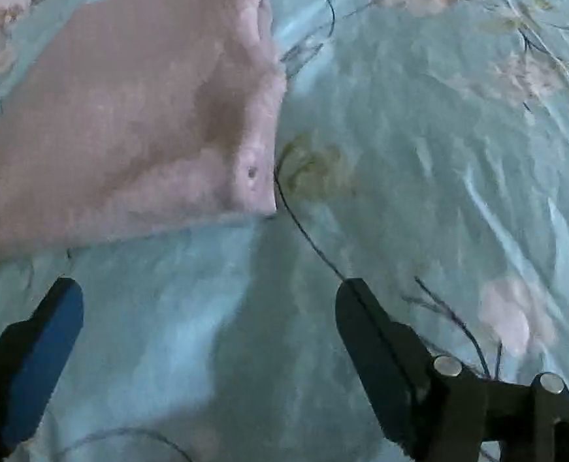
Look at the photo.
Relative to the camera, the spot at pixel (233, 138) sits at a depth of 17cm.
Relative to the spot at pixel (363, 335), the spot at pixel (89, 207) is further back by 9cm.
Relative to the camera, the folded cloth near (140, 112) sits at a depth of 21cm.
In this image, the depth of the bedspread near (504, 165) is roughly 16cm.
The spot at pixel (485, 147) sits 17cm from the camera.
The range from the camera to the spot at pixel (65, 440) is 15cm.
In this image, the depth of the spot at pixel (118, 331) is roughly 18cm.
